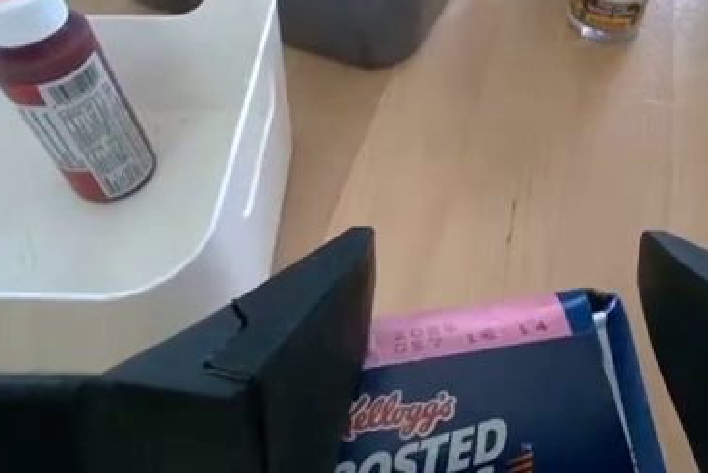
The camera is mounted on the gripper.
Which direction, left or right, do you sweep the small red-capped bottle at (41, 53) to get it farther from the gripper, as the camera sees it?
Left.

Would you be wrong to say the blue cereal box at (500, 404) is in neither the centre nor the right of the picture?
Yes.

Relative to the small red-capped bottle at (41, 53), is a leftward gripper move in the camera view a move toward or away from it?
Toward.

